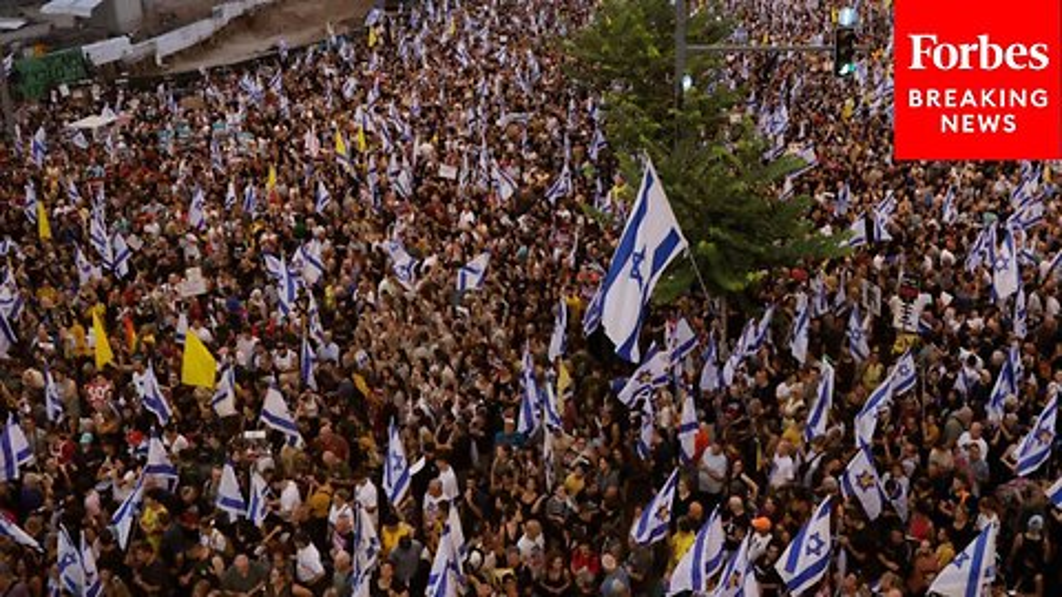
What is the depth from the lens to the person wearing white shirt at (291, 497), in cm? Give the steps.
Opposite edges: (287, 479), (290, 519)
Physical size across the line of sight ~ 39.5 cm
Apparent size = sqrt((290 - 287)**2 + (519 - 479)**2) = 40 px
Focal length ~ 1230 px
Depth = focal length * physical size / apparent size = 1230 * 39.5 / 40 = 1214.6 cm
